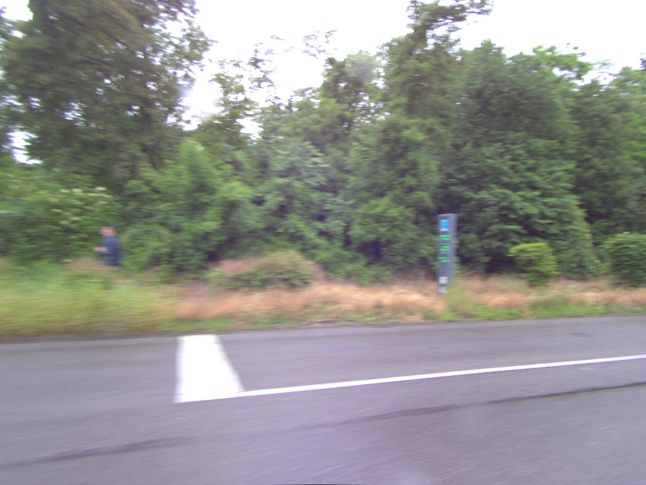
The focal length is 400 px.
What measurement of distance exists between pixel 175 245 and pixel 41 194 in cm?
433

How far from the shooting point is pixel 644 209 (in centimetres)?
2013

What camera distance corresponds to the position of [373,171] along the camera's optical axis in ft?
54.1

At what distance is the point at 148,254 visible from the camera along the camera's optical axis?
1306 centimetres

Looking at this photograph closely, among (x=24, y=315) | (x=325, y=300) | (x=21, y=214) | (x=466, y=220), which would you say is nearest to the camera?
(x=24, y=315)

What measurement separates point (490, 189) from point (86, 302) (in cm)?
1533

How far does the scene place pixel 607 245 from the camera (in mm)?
12166

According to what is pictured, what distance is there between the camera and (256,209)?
46.1 ft

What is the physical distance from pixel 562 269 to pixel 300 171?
1253cm

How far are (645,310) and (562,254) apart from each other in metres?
8.02

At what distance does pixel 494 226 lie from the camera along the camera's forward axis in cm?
1667

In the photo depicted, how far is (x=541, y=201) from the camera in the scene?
677 inches

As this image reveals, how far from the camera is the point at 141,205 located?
15.3 metres

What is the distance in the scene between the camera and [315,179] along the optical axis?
57.2ft

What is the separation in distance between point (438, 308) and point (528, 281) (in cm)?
439

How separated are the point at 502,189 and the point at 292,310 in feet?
40.0

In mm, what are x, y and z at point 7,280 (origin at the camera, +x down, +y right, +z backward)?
(655, -5635, -7084)

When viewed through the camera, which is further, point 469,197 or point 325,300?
point 469,197

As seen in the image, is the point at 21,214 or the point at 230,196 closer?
the point at 230,196

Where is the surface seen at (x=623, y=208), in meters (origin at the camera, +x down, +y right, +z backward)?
(-1.77, 16.21, -21.47)

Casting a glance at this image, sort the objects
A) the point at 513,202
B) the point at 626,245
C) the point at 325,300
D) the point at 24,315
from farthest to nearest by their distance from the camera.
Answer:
1. the point at 513,202
2. the point at 626,245
3. the point at 325,300
4. the point at 24,315

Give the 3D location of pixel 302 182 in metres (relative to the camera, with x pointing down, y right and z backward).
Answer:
(-2.30, -0.81, -15.82)
